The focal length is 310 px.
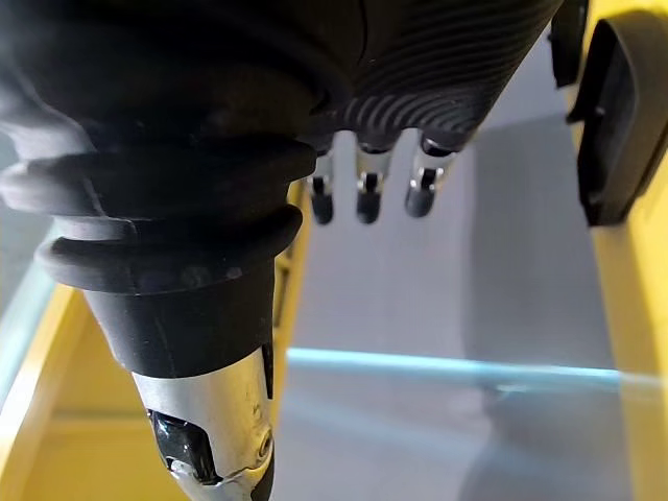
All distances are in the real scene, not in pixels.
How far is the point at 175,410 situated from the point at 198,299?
0.113 feet

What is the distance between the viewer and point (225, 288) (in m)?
0.069

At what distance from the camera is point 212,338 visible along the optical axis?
0.242 feet

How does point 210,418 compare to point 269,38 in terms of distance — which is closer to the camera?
point 269,38

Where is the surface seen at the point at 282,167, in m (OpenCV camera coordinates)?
(-0.009, -0.019, 0.062)

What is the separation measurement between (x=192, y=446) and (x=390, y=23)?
11.1 centimetres

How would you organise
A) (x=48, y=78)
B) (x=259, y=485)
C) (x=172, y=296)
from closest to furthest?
(x=48, y=78)
(x=172, y=296)
(x=259, y=485)

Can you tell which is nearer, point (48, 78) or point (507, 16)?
point (48, 78)

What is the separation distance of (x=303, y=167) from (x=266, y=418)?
75mm

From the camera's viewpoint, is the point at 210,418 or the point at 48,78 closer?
the point at 48,78

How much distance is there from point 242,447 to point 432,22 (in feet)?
0.384

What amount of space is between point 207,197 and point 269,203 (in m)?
0.014

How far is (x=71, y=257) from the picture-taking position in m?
0.056

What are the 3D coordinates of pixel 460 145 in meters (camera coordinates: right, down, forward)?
(0.051, -0.044, 0.120)

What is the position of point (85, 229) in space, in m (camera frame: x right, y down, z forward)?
(-0.044, -0.006, 0.058)

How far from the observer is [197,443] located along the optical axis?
0.084m

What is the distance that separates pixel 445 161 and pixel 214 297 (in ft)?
0.390

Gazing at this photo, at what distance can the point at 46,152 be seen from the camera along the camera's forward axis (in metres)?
0.052

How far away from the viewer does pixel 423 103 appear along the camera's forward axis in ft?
0.297

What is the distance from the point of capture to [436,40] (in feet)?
0.226

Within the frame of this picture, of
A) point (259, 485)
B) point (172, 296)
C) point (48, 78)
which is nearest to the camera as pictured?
point (48, 78)

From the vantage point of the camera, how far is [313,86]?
62 mm

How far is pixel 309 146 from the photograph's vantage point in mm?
71
